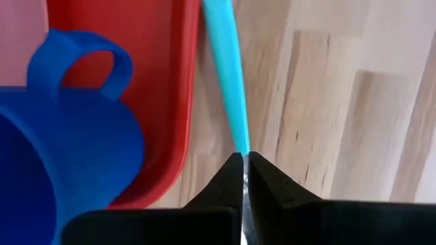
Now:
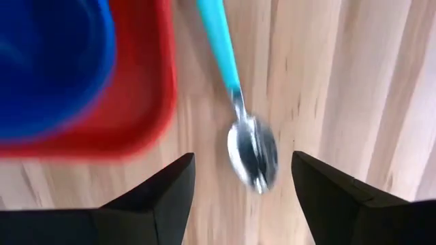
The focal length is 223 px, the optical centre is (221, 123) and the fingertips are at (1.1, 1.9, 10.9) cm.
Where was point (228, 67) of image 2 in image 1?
[240, 132]
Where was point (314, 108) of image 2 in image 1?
[321, 181]
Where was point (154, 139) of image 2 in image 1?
[157, 196]
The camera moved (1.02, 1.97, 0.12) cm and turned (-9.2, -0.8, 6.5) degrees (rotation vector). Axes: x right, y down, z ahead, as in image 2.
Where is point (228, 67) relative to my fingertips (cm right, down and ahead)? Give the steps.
Match in image 1: (240, 132)
Lens distortion: small
Corrected for the turn = (240, 132) rotated by (9.2, 0.8, -6.5) degrees = (242, 94)
Shift in y = 94 − 67 = 27 px
Pixels from centre = 94 − 123 = -29 px
Depth = (focal length × move down − pixels from centre × move ahead) / shift = (223 × 1.97 − (-29) × 0.12) / 27 = (439.31 − (-3.48)) / 27 = 442.79 / 27 = 16.4 cm
Right of the camera = (x − centre x) × depth / focal length = (228 − 221) × 16.4 / 223 = 0.5 cm
Down from the camera = (y − centre y) × depth / focal length = (67 − 123) × 16.4 / 223 = -4.1 cm
From the fingertips = (right, down, depth) − fingertips = (0.5, -4.1, 16.4) − (1.1, 1.9, 10.9) = (-0.6, -6.0, 5.5) cm
Between the fingers? no
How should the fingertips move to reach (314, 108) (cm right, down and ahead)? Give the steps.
Match in image 1: (321, 181)
Lens distortion: small
Corrected for the turn = (321, 181) rotated by (9.2, 0.8, -6.5) degrees = (326, 133)
Shift in y = 133 − 108 = 25 px
Pixels from centre = 133 − 123 = 10 px
Depth = (focal length × move down − pixels from centre × move ahead) / shift = (223 × 1.97 − 10 × 0.12) / 25 = (439.31 − 1.2) / 25 = 438.11 / 25 = 17.5 cm
Right of the camera = (x − centre x) × depth / focal length = (314 − 221) × 17.5 / 223 = 7.3 cm
Down from the camera = (y − centre y) × depth / focal length = (108 − 123) × 17.5 / 223 = -1.2 cm
From the fingertips = (right, down, depth) − fingertips = (7.3, -1.2, 17.5) − (1.1, 1.9, 10.9) = (6.2, -3.1, 6.6) cm
Between the fingers? no
